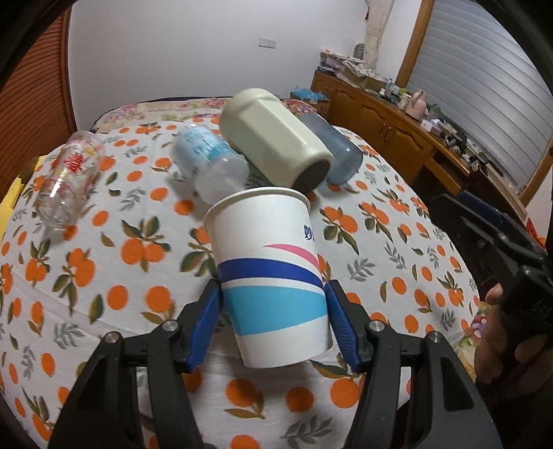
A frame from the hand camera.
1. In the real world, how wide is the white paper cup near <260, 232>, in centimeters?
4.9 centimeters
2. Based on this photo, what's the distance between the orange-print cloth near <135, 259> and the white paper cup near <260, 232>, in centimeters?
12.4 centimeters
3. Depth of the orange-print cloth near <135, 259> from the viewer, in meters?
0.150 meters
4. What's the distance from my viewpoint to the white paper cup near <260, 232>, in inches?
3.9 inches
